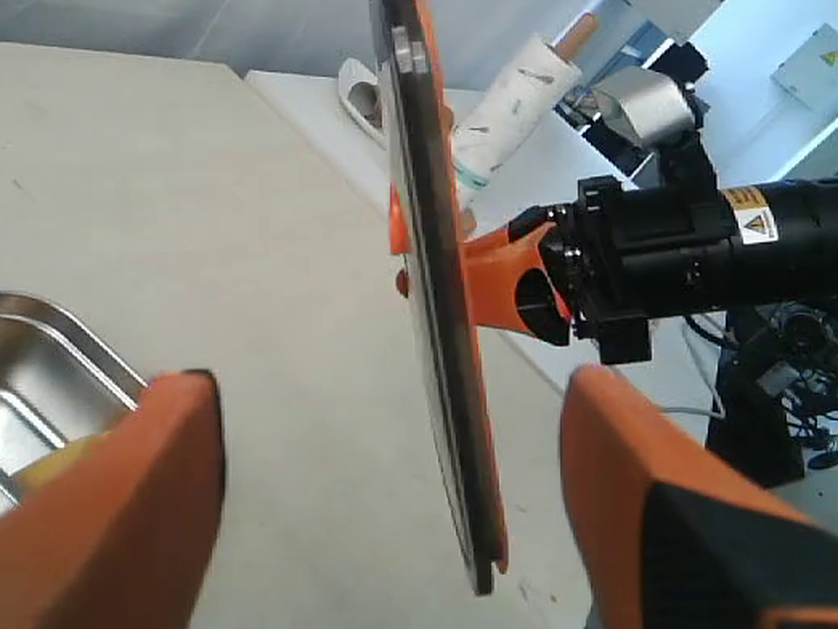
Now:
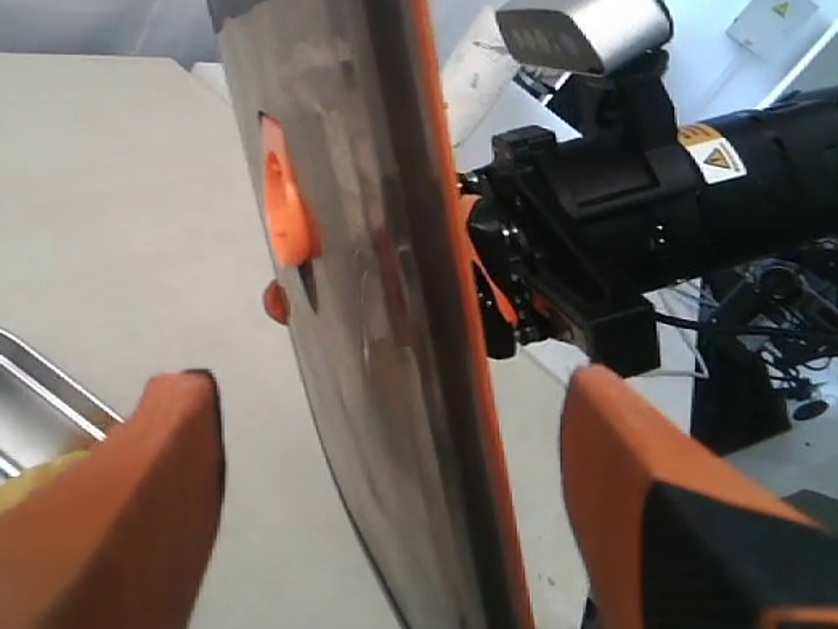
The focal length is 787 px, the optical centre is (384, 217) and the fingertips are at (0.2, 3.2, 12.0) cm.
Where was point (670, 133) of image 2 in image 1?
[710, 192]
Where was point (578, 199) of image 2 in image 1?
[627, 235]
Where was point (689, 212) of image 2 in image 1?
[723, 261]
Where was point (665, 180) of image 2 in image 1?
[699, 228]
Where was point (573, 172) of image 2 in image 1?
[628, 214]
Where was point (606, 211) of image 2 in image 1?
[646, 246]
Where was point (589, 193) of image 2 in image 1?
[636, 231]
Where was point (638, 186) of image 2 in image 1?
[676, 231]
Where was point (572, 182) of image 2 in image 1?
[625, 221]
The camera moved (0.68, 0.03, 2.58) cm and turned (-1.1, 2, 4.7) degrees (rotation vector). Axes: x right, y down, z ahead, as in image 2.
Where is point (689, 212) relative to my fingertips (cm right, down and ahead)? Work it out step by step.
In image 1: (723, 261)
Lens distortion: small
Without the rotation = (723, 261) rotated by (1.1, -2, -4.7) degrees = (693, 219)
Disparity in y = 219 - 212 = 7 px, too small to triangulate
Depth ≈ 31.6 cm
Right of the camera = (x - centre x) · depth / focal length = (689 - 384) · 31.6 / 787 = 12.2 cm
Down from the camera = (y - centre y) · depth / focal length = (212 - 217) · 31.6 / 787 = -0.2 cm
From the fingertips = (right, down, depth) - fingertips = (12.2, -0.2, 31.6) - (0.2, 3.2, 12.0) = (12.0, -3.4, 19.6) cm
Between the fingers? no
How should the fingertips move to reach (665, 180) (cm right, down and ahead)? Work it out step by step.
In image 1: (699, 228)
Lens distortion: small
Without the rotation = (699, 228) rotated by (1.1, -2, -4.7) degrees = (667, 188)
Disparity in y = 188 - 180 = 8 px, too small to triangulate
Depth ≈ 31.4 cm
Right of the camera = (x - centre x) · depth / focal length = (665 - 384) · 31.4 / 787 = 11.2 cm
Down from the camera = (y - centre y) · depth / focal length = (180 - 217) · 31.4 / 787 = -1.5 cm
From the fingertips = (right, down, depth) - fingertips = (11.2, -1.5, 31.4) - (0.2, 3.2, 12.0) = (11.0, -4.7, 19.4) cm
Between the fingers? no
